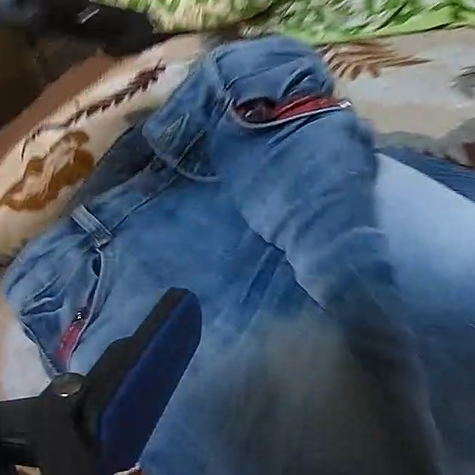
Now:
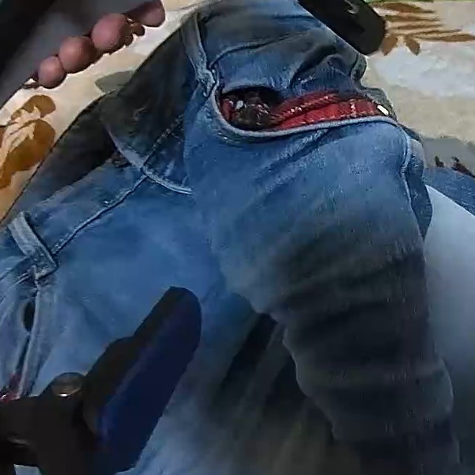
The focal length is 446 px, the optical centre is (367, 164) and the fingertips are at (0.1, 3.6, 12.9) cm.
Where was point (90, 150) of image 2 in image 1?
[130, 163]
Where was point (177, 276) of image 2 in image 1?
[208, 237]
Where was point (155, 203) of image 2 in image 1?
[188, 190]
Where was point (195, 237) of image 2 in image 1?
[220, 208]
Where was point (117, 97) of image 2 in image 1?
[153, 119]
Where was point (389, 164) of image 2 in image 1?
[357, 139]
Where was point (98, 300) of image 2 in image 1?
[150, 255]
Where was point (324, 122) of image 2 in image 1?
[309, 111]
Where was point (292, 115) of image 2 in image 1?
[286, 109]
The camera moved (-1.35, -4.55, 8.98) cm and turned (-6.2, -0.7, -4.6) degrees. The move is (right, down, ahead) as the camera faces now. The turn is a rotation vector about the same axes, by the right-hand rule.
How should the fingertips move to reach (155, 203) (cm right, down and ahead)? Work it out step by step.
Same point in image 1: (188, 190)
Lens distortion: large, but it has little effect on this depth
Corrected for the turn = (188, 190) rotated by (6.2, 0.7, 4.6) degrees = (195, 128)
Disparity in y = 128 - 203 = -75 px
Pixels from centre = 128 - 164 = -36 px
Depth = (focal length * move down - pixels from centre * move ahead) / disparity = (446 * (-4.55) - (-36) * 8.98) / (-75) = (-2029.3 - (-323.28)) / (-75) = -1706.02 / (-75) = 22.7 cm
Right of the camera ≈ -11.7 cm
Down from the camera ≈ 2.2 cm
From the fingertips = (right, down, depth) - fingertips = (-11.7, 2.2, 22.7) - (0.1, 3.6, 12.9) = (-11.8, -1.4, 9.8) cm
Between the fingers? no
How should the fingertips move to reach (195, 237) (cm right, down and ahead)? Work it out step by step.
Same point in image 1: (220, 208)
Lens distortion: large, but it has little effect on this depth
Corrected for the turn = (220, 208) rotated by (6.2, 0.7, 4.6) degrees = (225, 148)
Disparity in y = 148 - 237 = -89 px
Pixels from centre = 148 - 164 = -16 px
Depth = (focal length * move down - pixels from centre * move ahead) / disparity = (446 * (-4.55) - (-16) * 8.98) / (-89) = (-2029.3 - (-143.68)) / (-89) = -1885.62 / (-89) = 21.2 cm
Right of the camera ≈ -8.7 cm
Down from the camera ≈ 3.7 cm
From the fingertips = (right, down, depth) - fingertips = (-8.7, 3.7, 21.2) - (0.1, 3.6, 12.9) = (-8.8, 0.1, 8.3) cm
Between the fingers? no
